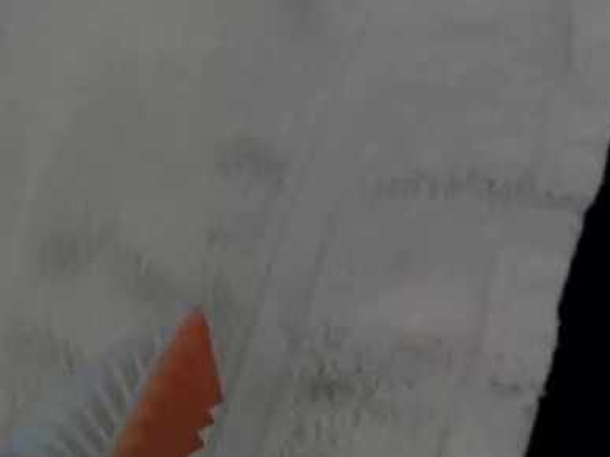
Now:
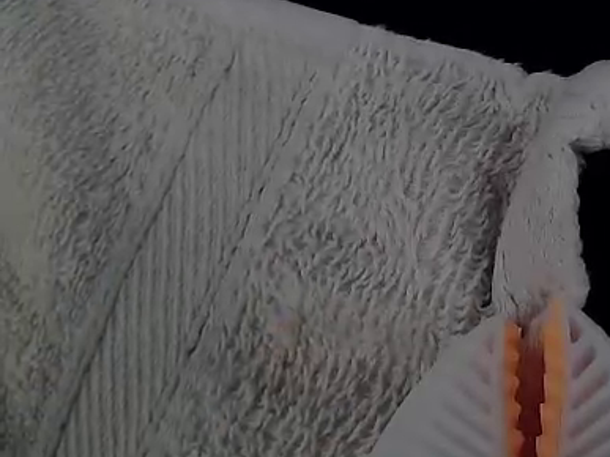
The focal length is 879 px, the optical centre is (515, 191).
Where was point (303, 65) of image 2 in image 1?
out of view
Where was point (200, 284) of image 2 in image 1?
[392, 61]
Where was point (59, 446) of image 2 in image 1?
[310, 161]
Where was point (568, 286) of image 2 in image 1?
[578, 23]
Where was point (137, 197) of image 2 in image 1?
[348, 30]
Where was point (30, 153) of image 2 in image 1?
[274, 21]
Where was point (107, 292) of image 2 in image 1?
[336, 76]
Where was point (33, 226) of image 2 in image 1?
[283, 55]
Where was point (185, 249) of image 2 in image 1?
[380, 47]
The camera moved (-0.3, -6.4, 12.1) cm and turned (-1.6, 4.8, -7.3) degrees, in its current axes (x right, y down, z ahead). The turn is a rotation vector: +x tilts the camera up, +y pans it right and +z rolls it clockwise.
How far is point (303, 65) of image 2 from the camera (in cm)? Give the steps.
Match in image 1: out of view, so can't triangulate
Estimated depth ≈ 13.8 cm
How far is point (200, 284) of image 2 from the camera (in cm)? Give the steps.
Match in image 1: (392, 61)
Lens distortion: too large to triangulate
Estimated depth ≈ 12.4 cm
